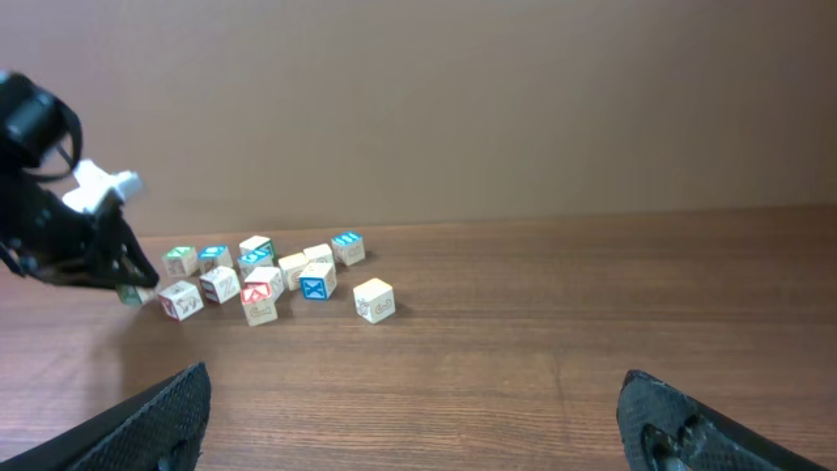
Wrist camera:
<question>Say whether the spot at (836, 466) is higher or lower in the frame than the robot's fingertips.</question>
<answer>lower</answer>
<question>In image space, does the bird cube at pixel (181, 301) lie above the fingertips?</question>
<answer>yes</answer>
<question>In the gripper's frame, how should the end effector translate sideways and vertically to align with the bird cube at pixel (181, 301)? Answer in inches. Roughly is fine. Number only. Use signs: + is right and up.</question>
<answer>-10, -7</answer>
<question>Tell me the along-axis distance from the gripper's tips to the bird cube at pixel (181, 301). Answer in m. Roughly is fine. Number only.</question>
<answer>0.31</answer>
